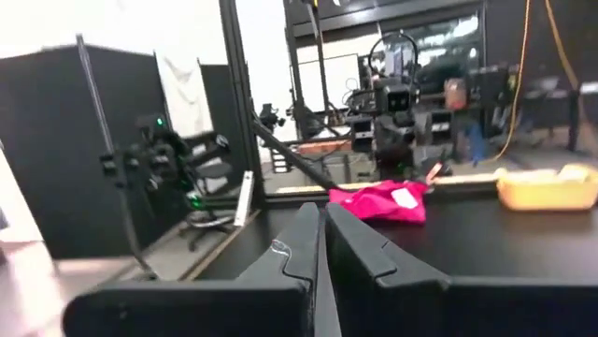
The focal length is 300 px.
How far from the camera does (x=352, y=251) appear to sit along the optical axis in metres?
0.071

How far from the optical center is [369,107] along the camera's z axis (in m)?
0.686

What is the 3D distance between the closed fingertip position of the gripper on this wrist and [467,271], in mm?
412

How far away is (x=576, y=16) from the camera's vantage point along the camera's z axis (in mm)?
3447

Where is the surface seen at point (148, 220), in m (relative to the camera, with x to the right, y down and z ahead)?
(-1.315, 0.475, 2.677)

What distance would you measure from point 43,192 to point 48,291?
30.78 inches

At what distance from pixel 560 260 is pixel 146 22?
154.37 inches

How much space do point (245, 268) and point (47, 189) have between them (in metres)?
2.744

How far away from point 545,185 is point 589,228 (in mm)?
101

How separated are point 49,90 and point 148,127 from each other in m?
2.027

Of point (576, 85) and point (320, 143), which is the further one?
point (576, 85)

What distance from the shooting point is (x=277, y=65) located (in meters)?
3.752

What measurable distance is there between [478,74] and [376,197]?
3798mm

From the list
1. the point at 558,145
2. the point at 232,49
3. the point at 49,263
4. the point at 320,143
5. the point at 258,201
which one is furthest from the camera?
the point at 558,145

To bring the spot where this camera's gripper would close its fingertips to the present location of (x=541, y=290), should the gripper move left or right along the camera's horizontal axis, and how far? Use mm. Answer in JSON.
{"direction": "right", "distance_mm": 18}

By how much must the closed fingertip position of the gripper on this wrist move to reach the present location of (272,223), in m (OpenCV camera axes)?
(-0.069, 0.115, 0.609)

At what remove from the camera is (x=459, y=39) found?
3.765 metres

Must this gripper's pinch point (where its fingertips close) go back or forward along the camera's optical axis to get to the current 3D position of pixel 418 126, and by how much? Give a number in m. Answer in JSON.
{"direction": "forward", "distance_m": 0.438}

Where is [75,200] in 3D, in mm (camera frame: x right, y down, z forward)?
(-1810, 280, 2462)

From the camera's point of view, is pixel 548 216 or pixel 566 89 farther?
pixel 566 89

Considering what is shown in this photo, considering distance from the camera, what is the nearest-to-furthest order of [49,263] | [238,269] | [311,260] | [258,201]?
1. [311,260]
2. [238,269]
3. [258,201]
4. [49,263]

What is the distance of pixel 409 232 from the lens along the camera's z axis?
56.7cm

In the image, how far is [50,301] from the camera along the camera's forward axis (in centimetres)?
217.8

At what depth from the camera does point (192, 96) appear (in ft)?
11.374

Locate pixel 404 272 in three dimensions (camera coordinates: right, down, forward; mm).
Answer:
(21, 21, 61)

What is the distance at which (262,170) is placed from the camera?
82.3cm

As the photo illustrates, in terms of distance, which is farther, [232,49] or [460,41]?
[460,41]
